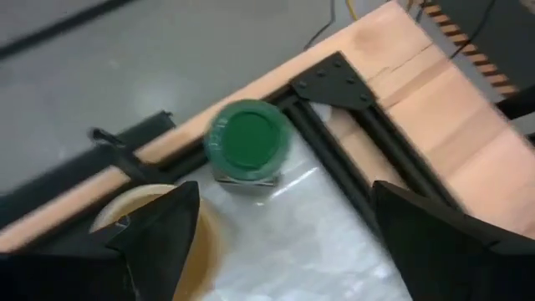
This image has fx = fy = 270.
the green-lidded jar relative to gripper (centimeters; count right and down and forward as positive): -2.0, -1.1, 4.7
